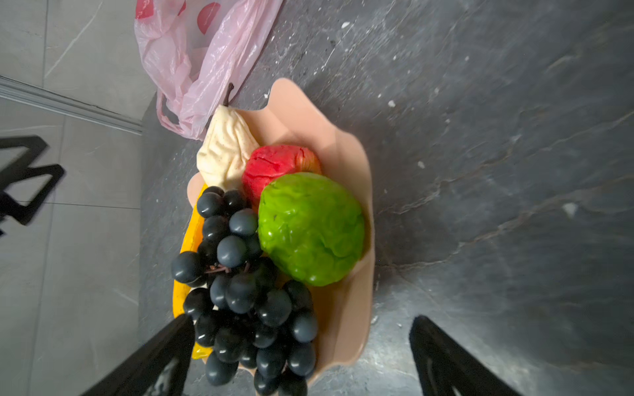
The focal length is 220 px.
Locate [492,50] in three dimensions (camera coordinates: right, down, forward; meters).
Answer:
(0.127, -0.092, 0.148)

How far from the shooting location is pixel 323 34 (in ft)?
0.82

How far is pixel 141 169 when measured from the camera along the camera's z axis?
691 millimetres

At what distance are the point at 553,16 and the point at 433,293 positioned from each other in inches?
6.88

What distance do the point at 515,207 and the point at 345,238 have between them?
10.8cm

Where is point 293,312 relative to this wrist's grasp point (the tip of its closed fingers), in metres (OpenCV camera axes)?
(-0.005, 0.016, 0.044)

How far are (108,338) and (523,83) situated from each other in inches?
35.46

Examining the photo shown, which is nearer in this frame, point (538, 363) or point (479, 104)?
point (538, 363)

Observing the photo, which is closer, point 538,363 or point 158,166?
point 538,363

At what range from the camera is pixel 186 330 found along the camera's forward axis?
0.09 meters

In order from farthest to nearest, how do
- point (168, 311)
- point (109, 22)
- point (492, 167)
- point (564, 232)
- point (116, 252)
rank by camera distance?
1. point (116, 252)
2. point (109, 22)
3. point (168, 311)
4. point (492, 167)
5. point (564, 232)

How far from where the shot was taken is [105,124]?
0.74 m

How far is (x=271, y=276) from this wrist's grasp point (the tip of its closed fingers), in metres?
0.05

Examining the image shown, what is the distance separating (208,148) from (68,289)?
2.236 feet

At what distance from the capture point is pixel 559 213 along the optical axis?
0.402 feet

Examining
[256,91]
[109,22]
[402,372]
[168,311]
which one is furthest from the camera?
[109,22]

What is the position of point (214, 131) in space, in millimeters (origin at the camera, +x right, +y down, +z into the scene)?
(-80, -57, 201)

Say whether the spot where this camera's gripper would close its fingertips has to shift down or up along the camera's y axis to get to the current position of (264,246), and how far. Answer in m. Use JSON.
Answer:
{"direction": "up", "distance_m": 0.022}

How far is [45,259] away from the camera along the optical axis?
552 millimetres

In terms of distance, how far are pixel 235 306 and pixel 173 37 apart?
0.43 meters

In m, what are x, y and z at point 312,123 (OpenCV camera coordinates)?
(0.007, -0.056, 0.180)

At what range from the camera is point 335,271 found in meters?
0.12

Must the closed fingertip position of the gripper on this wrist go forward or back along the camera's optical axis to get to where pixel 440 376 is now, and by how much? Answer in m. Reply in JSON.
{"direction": "back", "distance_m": 0.018}

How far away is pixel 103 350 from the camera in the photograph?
57.8 centimetres

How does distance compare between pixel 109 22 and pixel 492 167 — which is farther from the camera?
pixel 109 22

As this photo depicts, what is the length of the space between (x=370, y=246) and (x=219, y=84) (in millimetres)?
301

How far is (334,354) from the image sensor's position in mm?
141
